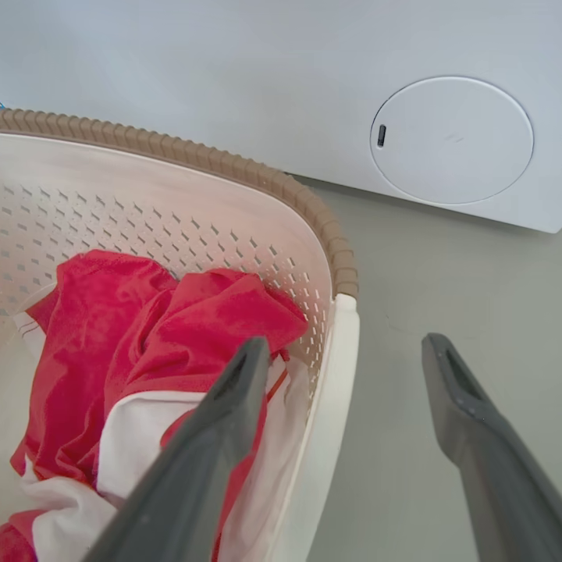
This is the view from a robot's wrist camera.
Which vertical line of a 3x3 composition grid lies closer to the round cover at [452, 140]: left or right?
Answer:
Right.
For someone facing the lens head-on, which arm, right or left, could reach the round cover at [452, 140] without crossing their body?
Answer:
Left.
